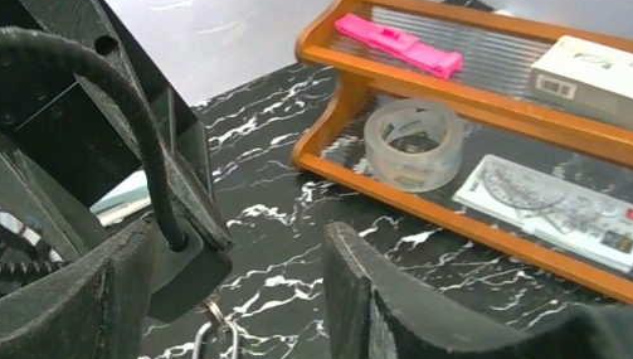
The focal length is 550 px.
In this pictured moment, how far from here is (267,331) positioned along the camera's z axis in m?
0.553

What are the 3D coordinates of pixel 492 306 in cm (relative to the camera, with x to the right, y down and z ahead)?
(16.8, 12.2, 54.6)

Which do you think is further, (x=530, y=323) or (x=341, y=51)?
(x=341, y=51)

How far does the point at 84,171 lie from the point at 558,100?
0.420m

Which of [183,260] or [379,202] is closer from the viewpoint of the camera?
[183,260]

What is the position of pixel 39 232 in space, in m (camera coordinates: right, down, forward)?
(-0.093, 0.018, 0.175)

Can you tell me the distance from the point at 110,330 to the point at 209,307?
1.619ft

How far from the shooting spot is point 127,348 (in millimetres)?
111

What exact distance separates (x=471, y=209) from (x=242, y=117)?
350 millimetres

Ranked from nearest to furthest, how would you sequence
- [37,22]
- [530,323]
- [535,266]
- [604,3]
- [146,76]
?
[37,22] < [146,76] < [530,323] < [535,266] < [604,3]

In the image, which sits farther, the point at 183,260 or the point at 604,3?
the point at 604,3

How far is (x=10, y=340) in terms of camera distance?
6.4 centimetres

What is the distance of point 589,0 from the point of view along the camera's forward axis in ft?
2.425

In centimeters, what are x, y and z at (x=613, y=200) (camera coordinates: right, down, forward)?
(30.2, 2.2, 58.7)

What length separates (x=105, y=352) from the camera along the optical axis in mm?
94

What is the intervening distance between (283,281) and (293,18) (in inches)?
18.08

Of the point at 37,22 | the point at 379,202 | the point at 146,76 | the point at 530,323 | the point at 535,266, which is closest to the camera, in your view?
the point at 37,22

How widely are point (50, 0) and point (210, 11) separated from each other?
652 mm

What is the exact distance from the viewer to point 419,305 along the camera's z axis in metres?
0.086

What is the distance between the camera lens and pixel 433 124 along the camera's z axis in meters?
0.652

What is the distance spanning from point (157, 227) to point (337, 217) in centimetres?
48.5

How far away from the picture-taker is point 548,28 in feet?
1.872

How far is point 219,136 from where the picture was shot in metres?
0.769
